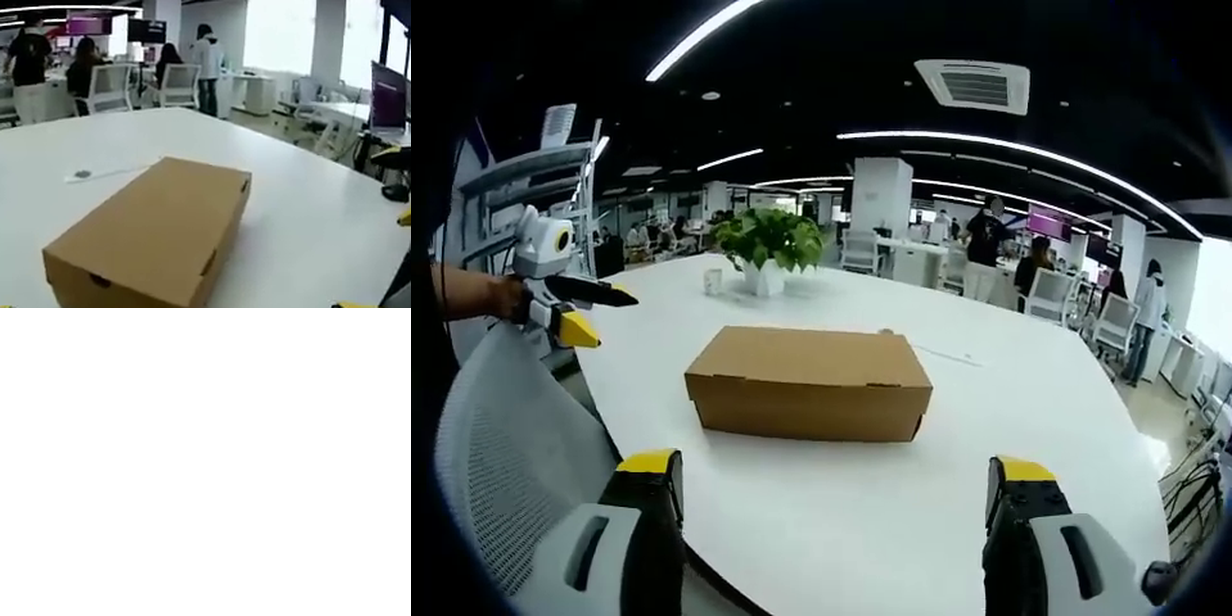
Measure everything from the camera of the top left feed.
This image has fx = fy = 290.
- the shoe box at [153, 247] distance from lens (meters): 0.259
- the small dark disc at [84, 175] z-depth (meters): 0.607
- z offset the spot at pixel [310, 6] from the white table at [4, 214] (meters): 4.331
- closer: the spot at pixel [65, 113] or the spot at pixel [338, 181]: spot at pixel [338, 181]
- deeper object, the spot at pixel [6, 217] vs the spot at pixel [179, 69]: spot at pixel [179, 69]
- the spot at pixel [241, 49] z-depth (meters): 5.998
- the spot at pixel [118, 296] z distance from camera (meters): 0.214
